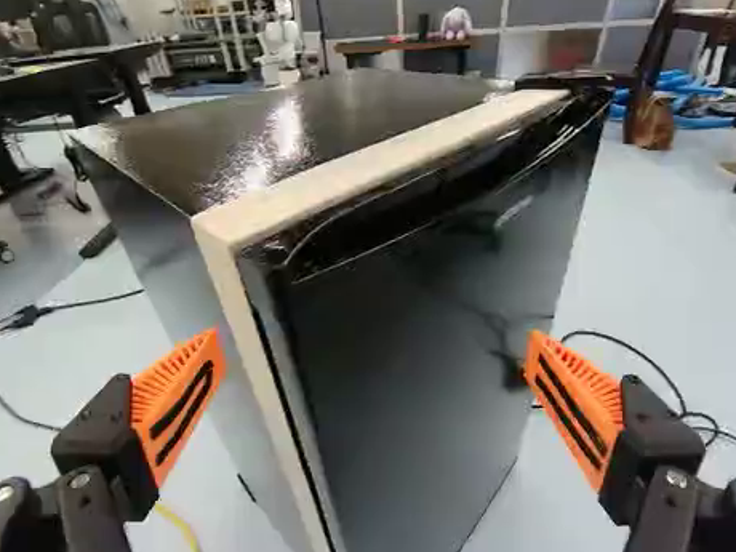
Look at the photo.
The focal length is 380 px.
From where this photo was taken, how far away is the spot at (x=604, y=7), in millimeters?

Around 2996 millimeters

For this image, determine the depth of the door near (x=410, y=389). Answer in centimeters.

Around 33.3 centimeters

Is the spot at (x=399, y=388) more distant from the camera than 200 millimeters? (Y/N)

Y

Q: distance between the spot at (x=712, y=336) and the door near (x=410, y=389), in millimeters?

Around 1324 millimeters

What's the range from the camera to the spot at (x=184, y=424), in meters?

Around 0.148 meters

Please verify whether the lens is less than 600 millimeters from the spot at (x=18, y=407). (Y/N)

N

